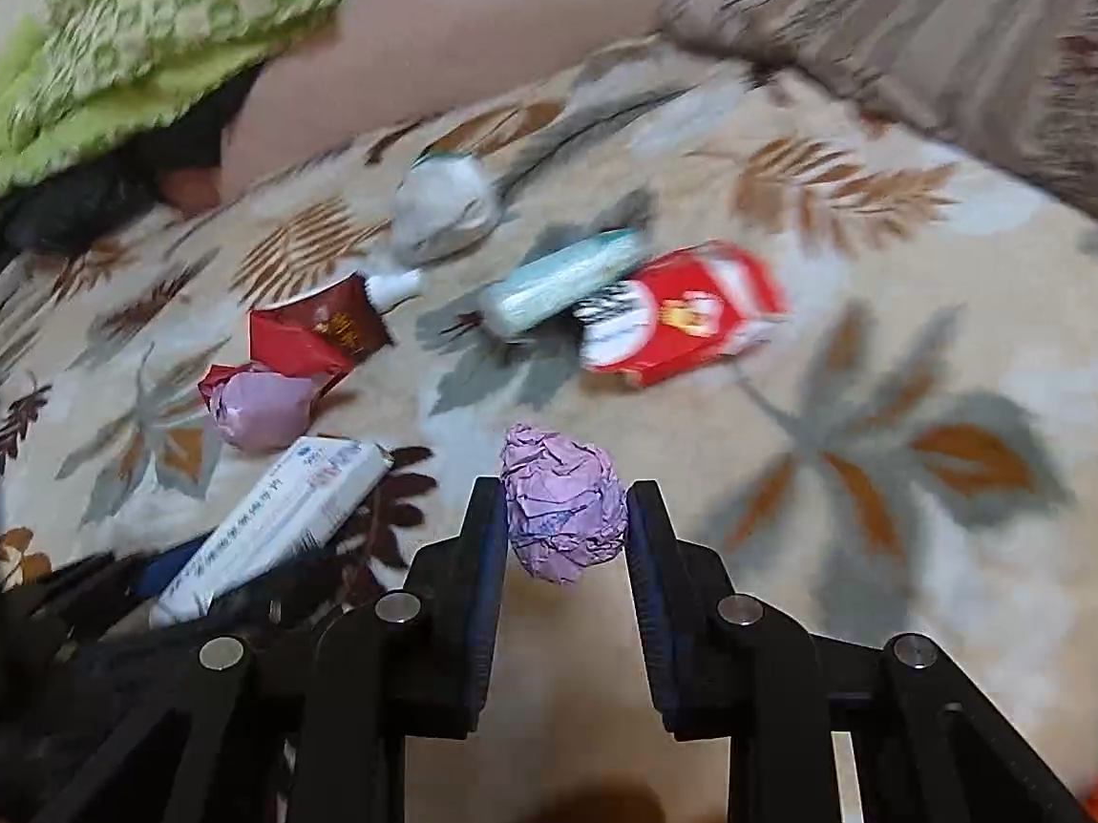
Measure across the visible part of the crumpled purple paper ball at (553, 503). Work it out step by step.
Physical size ≈ 2.3 cm
Edge pixels: (507, 506), (626, 500)
Apparent size = √((626 − 507)² + (506 − 500)²) = 119 px
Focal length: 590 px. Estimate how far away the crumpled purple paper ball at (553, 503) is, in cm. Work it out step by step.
Distance from the camera = focal length × physical size / apparent size = 590 × 2.3 / 119 = 11.4 cm
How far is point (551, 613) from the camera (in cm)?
17.2
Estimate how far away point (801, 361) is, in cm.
22.8
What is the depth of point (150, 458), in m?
0.27
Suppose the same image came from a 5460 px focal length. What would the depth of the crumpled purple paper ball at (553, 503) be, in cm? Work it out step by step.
Distance from the camera = focal length × physical size / apparent size = 5460 × 2.3 / 119 = 105.5 cm
